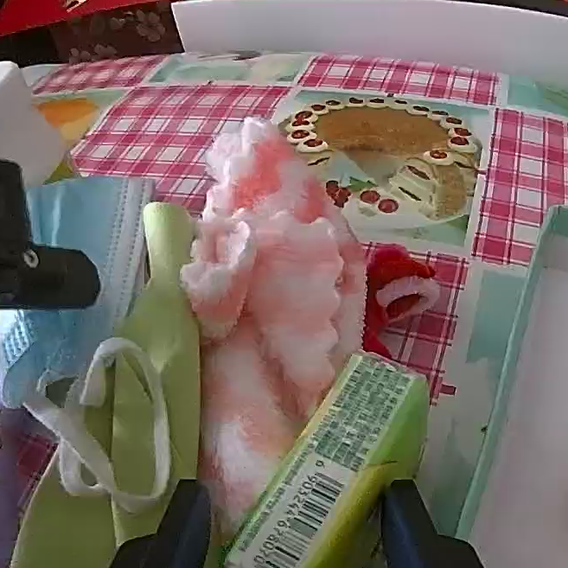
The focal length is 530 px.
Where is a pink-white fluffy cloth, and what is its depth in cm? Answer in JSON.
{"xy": [272, 298], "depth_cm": 14.7}
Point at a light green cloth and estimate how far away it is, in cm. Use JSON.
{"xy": [176, 357], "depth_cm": 14.0}
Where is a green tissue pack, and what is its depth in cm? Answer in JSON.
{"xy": [333, 488], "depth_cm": 11.0}
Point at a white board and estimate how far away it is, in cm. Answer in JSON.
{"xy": [419, 39], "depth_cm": 33.1}
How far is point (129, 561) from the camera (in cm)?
8.9
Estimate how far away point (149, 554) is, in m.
0.090
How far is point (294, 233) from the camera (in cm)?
14.7
